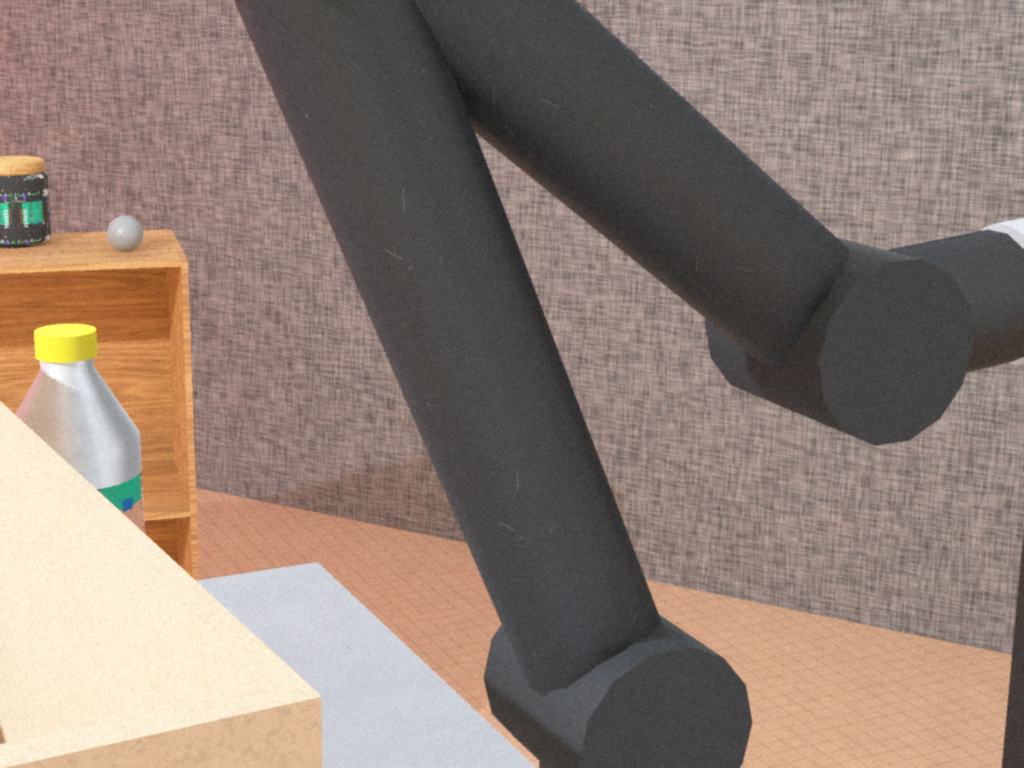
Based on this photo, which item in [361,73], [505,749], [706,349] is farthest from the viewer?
[706,349]

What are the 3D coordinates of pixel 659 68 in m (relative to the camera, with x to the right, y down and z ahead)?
(0.288, -0.616, 3.314)

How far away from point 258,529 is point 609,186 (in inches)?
134.58

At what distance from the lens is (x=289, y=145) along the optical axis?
3.784 m

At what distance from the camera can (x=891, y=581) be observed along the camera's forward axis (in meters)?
3.307

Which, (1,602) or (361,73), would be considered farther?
(1,602)

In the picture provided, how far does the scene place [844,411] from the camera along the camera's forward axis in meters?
0.561

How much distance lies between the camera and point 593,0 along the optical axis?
131.92 inches

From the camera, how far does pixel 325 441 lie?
391.4 centimetres

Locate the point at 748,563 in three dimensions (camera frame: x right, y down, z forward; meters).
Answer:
(0.481, 0.365, 3.450)

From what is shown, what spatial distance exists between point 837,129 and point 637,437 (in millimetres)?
764

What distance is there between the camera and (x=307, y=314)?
12.667 ft

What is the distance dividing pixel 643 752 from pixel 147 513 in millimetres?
1585

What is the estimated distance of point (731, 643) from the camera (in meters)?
3.255

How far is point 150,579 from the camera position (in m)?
0.421

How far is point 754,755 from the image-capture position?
9.204ft

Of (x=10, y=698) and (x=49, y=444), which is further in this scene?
(x=49, y=444)

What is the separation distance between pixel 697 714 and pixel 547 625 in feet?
0.191

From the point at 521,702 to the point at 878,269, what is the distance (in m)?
0.184

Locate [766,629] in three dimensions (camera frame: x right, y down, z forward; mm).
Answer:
(499, 481, 3324)

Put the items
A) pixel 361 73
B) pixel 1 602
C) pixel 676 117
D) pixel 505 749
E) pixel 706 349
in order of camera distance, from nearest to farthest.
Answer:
pixel 361 73 < pixel 676 117 < pixel 1 602 < pixel 505 749 < pixel 706 349

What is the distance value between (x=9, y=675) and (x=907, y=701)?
2635 millimetres

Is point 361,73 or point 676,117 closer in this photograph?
point 361,73
